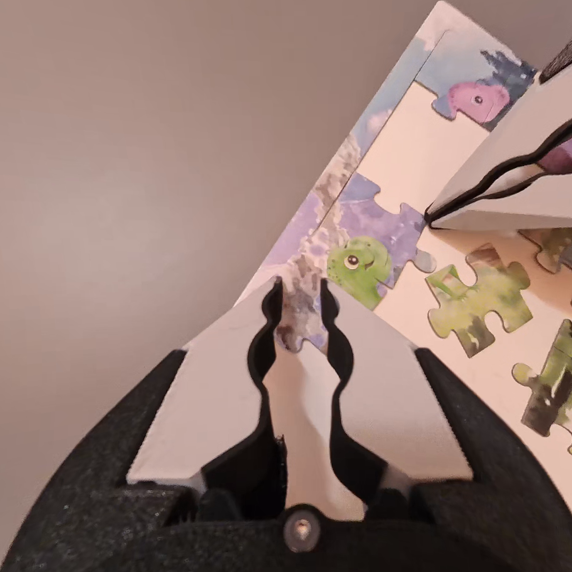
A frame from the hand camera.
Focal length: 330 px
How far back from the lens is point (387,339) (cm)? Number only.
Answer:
9.5
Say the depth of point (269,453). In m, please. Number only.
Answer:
0.071
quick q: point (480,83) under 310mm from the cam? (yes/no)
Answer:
yes
